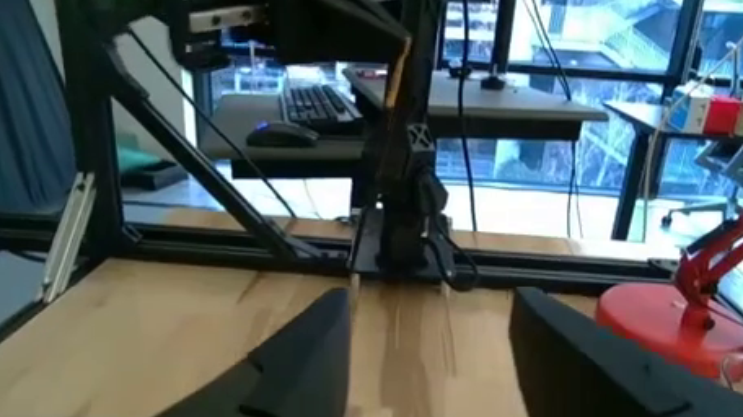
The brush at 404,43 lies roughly 23 cm from the fingertips.
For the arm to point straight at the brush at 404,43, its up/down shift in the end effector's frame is 4 cm up.
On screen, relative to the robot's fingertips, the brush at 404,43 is higher.
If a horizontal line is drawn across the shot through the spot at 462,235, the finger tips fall below it.
